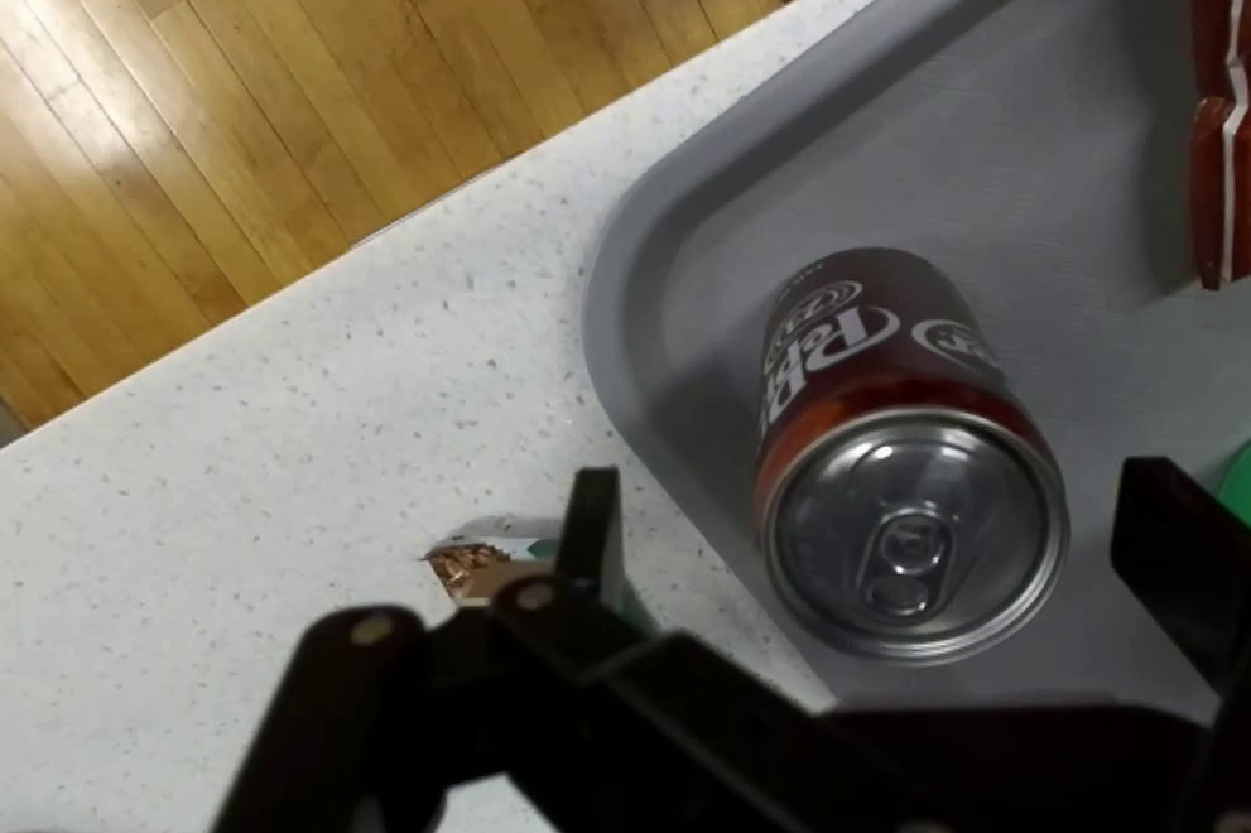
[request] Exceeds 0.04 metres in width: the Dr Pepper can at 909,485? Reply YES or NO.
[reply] YES
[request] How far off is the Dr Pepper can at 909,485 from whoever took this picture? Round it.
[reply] 0.16 metres
